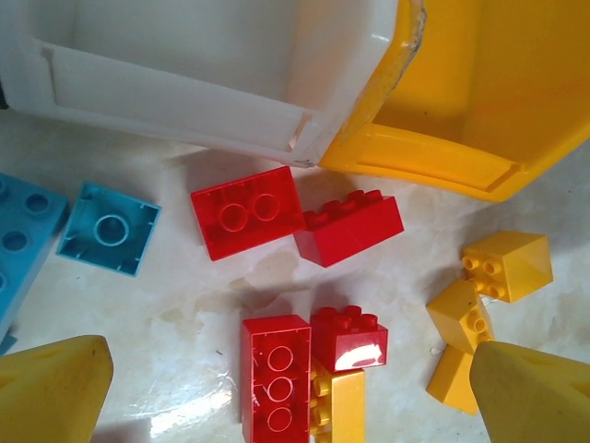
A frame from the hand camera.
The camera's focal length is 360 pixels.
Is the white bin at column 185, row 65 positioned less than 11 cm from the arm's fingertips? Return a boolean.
false

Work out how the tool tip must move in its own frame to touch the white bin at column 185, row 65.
left 5.2 cm, up 6.5 cm and forward 12.0 cm

